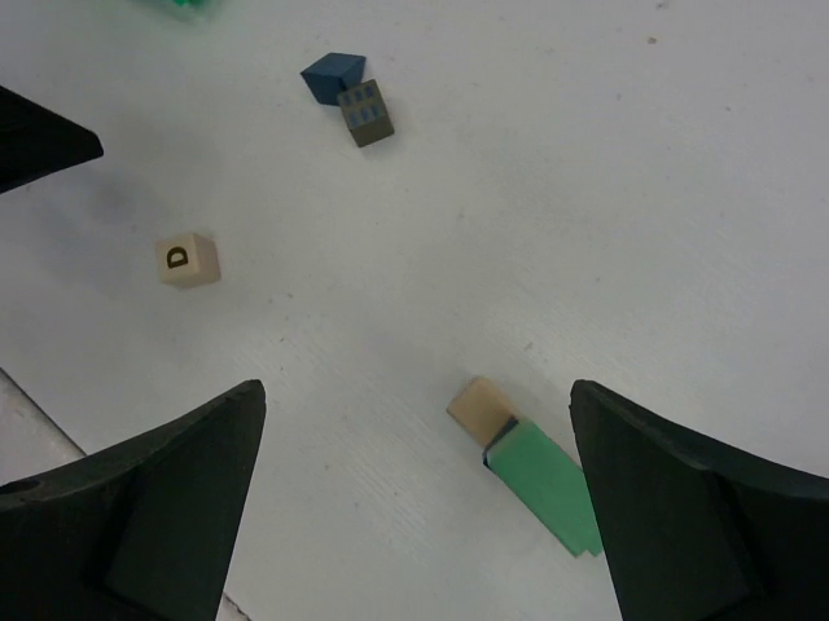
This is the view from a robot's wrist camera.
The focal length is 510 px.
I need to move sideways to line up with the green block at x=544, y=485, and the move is six centimetres to the right.
